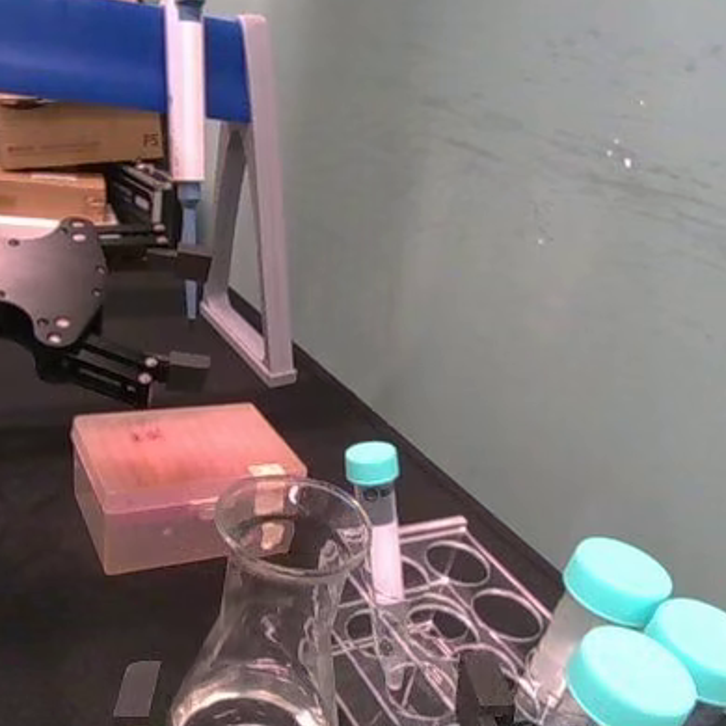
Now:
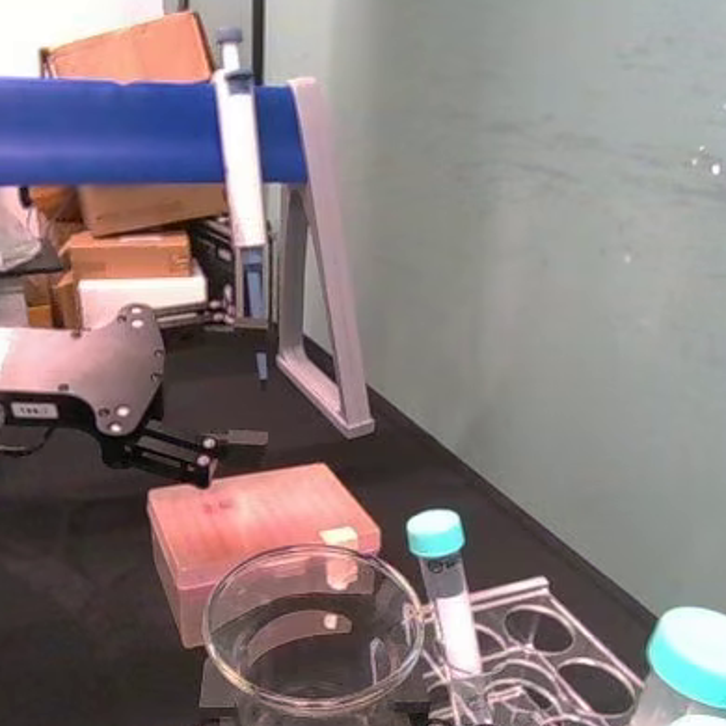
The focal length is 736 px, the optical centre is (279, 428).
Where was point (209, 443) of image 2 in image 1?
[151, 363]
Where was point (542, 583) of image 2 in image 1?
[461, 522]
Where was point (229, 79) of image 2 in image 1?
[180, 3]
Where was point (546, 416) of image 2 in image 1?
[451, 386]
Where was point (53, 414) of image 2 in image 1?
out of view
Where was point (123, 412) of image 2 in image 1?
[63, 324]
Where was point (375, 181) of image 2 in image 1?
[302, 142]
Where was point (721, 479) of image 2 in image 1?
[606, 453]
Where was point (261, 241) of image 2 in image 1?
[200, 177]
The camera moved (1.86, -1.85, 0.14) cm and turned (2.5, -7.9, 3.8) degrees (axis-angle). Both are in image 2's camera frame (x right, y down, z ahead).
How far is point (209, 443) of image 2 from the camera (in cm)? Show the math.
Same point in image 1: (151, 363)
Lens distortion: small
With the camera's turn undone = (151, 363) rotated by (-2.5, 7.9, -3.8) degrees = (251, 401)
Parallax in x = 251 − 209 = 42 px
Pixels from centre = 251 − 279 = -28 px
Depth = (focal length × move right − pixels from centre × move ahead) ÷ parallax = (736 × 1.86 − (-28) × 0.14) ÷ 42 = (1368.96 − (-3.92)) ÷ 42 = 1372.88 ÷ 42 = 32.7 cm
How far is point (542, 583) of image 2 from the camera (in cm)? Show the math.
Same point in image 1: (461, 522)
Lens distortion: small
With the camera's turn undone = (461, 522) rotated by (-2.5, 7.9, -3.8) degrees = (582, 544)
Parallax in x = 582 − 542 = 40 px
Pixels from centre = 582 − 279 = 303 px
Depth = (focal length × move right − pixels from centre × move ahead) ÷ parallax = (736 × 1.86 − 303 × 0.14) ÷ 40 = (1368.96 − 42.42) ÷ 40 = 1326.54 ÷ 40 = 33.2 cm
